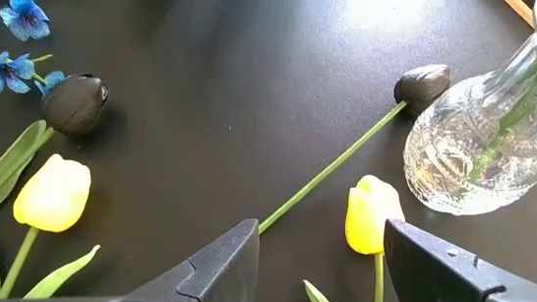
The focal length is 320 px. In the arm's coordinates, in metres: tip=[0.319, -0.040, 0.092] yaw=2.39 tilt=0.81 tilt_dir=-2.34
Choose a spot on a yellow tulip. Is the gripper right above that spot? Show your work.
Yellow tulip: at (50, 202)
Going straight down, the gripper lands at: (309, 277)
Error right in the image ~ -0.154 m
Error up in the image ~ 0.036 m
Image right, in the arm's axes = (cos(yaw), sin(yaw)) = (cos(2.39), sin(2.39)) = (-0.731, 0.683)
Image up, in the arm's axes = (-sin(yaw), cos(yaw)) = (-0.683, -0.731)
Move = error right * image right + error up * image up = -0.154 * (-0.731, 0.683) + 0.036 * (-0.683, -0.731) = (0.088, -0.131) m
Goal = tip + move = (0.319, -0.040) + (0.088, -0.131) = (0.407, -0.171) m
Length of the move = sqrt(0.088**2 + (-0.131)**2) = 0.158 m
Lined up (within 0.02 m)? 0.158 >= 0.02, so no
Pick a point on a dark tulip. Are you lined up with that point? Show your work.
Dark tulip: at (75, 101)
Going straight down, the gripper lands at: (309, 277)
Error right in the image ~ -0.159 m
Error up in the image ~ 0.107 m
Image right, in the arm's axes = (cos(yaw), sin(yaw)) = (cos(2.39), sin(2.39)) = (-0.731, 0.683)
Image up, in the arm's axes = (-sin(yaw), cos(yaw)) = (-0.683, -0.731)
Move = error right * image right + error up * image up = -0.159 * (-0.731, 0.683) + 0.107 * (-0.683, -0.731) = (0.043, -0.187) m
Goal = tip + move = (0.319, -0.040) + (0.043, -0.187) = (0.362, -0.227) m
Length of the move = sqrt(0.043**2 + (-0.187)**2) = 0.192 m
Lined up (within 0.02 m)? 0.192 >= 0.02, so no
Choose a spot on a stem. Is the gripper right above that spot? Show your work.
Stem: at (365, 138)
Going straight down, the gripper lands at: (309, 277)
Error right in the image ~ 0.045 m
Error up in the image ~ 0.103 m
Image right, in the arm's axes = (cos(yaw), sin(yaw)) = (cos(2.39), sin(2.39)) = (-0.731, 0.683)
Image up, in the arm's axes = (-sin(yaw), cos(yaw)) = (-0.683, -0.731)
Move = error right * image right + error up * image up = 0.045 * (-0.731, 0.683) + 0.103 * (-0.683, -0.731) = (-0.103, -0.045) m
Goal = tip + move = (0.319, -0.040) + (-0.103, -0.045) = (0.216, -0.085) m
Length of the move = sqrt((-0.103)**2 + (-0.045)**2) = 0.112 m
Lined up (within 0.02 m)? 0.112 >= 0.02, so no
